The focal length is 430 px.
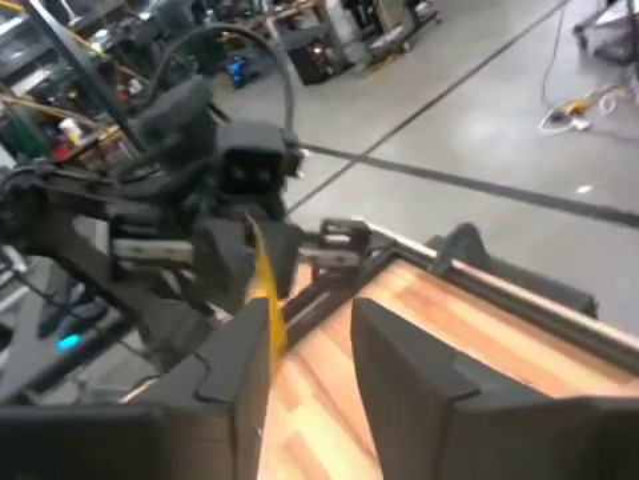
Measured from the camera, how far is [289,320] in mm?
710

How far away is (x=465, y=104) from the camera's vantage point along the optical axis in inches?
120.04

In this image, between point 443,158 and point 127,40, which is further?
point 443,158

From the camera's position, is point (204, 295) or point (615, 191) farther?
point (615, 191)

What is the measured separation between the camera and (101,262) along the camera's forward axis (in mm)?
534

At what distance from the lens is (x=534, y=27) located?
3.526m

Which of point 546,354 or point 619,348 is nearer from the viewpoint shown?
point 619,348

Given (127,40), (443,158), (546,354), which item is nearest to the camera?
(546,354)

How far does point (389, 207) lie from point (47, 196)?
2.160 meters

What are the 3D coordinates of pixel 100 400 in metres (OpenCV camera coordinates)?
(-0.420, 0.308, 0.783)

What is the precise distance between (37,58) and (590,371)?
5393mm

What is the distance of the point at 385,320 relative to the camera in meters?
0.092

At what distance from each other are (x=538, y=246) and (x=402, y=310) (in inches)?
54.12

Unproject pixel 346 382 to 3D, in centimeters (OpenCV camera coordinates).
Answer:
(3.5, 19.1, 58.6)

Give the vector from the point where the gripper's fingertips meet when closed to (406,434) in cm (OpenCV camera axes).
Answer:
(1.6, 1.4, -3.4)

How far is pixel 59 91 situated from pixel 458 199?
3.909 metres

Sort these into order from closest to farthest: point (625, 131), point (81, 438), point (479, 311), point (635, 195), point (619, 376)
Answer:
point (81, 438), point (619, 376), point (479, 311), point (635, 195), point (625, 131)

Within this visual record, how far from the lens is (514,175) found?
2.222 meters

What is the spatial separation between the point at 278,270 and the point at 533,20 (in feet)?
13.756

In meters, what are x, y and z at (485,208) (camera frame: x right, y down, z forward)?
(0.770, -0.146, 2.118)

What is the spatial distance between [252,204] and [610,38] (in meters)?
3.142

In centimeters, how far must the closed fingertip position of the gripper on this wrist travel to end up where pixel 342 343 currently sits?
54.9

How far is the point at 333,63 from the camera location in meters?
5.086

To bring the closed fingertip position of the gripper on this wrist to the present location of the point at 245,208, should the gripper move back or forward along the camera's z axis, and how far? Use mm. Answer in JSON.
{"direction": "forward", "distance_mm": 195}

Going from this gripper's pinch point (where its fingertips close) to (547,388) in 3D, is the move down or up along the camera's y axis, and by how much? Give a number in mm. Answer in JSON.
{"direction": "down", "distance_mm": 136}

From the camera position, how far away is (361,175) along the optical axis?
2945 mm

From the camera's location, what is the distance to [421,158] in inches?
108.64
